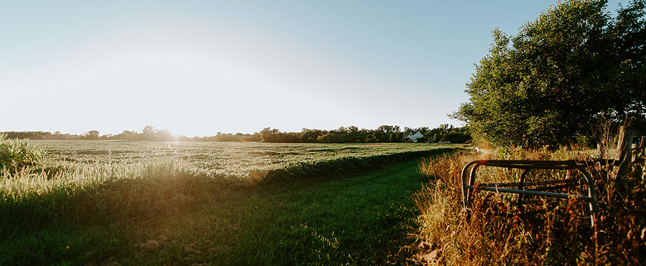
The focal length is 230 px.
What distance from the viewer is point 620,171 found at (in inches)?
90.6

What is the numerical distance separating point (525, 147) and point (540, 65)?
4579mm

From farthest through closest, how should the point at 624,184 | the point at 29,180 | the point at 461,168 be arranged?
the point at 461,168, the point at 29,180, the point at 624,184

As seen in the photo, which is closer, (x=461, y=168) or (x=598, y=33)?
(x=461, y=168)

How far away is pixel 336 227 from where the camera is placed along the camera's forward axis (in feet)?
16.2

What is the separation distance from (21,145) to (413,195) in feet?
43.4

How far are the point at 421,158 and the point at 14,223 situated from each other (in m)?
23.1

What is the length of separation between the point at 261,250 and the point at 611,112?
18.4 m

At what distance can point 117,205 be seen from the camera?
4968mm

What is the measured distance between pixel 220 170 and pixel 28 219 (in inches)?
161

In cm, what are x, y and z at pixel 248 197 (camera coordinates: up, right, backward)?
(-198, -229, -712)

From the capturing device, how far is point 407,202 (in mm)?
6699

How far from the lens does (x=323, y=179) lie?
1077 centimetres

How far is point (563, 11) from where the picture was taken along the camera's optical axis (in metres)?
12.2

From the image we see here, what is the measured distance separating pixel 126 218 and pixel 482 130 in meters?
17.3

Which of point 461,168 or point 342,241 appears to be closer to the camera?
point 342,241

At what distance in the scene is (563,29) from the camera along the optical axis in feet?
39.8

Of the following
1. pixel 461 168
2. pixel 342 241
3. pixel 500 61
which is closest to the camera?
pixel 342 241

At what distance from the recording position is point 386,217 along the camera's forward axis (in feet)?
18.0

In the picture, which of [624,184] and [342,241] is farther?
[342,241]

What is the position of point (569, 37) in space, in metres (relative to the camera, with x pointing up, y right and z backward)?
(5.04, 13.07, -11.81)

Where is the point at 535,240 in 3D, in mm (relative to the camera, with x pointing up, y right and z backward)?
(-1287, 2543, -2692)

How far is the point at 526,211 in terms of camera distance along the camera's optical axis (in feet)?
10.1
